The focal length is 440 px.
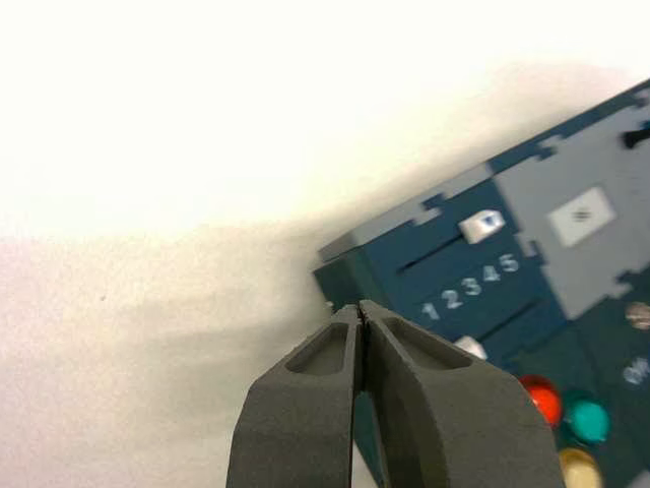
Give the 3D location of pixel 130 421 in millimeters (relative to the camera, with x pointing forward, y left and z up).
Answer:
(267, 118, -108)

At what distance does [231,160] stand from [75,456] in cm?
20.7

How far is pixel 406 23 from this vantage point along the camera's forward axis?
0.367m

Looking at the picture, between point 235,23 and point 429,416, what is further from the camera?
point 235,23

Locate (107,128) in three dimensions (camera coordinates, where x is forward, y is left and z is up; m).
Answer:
(0.292, 0.144, 0.077)

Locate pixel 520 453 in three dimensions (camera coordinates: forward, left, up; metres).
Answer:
(0.068, -0.031, -0.033)

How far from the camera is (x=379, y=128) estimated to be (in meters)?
0.344

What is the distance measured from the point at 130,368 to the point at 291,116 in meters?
0.204

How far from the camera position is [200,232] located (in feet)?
0.972

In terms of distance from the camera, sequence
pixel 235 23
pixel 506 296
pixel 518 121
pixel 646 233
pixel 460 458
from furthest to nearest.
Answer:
pixel 518 121
pixel 235 23
pixel 646 233
pixel 506 296
pixel 460 458

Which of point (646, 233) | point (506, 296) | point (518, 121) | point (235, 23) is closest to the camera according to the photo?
point (506, 296)

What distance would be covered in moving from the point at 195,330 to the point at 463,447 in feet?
0.794

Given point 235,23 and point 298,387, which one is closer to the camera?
point 298,387

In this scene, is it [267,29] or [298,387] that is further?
[267,29]

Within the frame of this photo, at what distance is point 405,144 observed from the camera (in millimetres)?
347

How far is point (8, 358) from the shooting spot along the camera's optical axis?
25.6 cm

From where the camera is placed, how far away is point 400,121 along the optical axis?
0.350m

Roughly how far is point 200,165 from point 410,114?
0.558ft

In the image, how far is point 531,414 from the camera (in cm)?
7.1

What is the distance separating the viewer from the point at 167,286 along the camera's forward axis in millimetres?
285

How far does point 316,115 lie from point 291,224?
0.087 meters

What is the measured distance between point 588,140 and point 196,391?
30.3 centimetres

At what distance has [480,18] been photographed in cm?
38.9
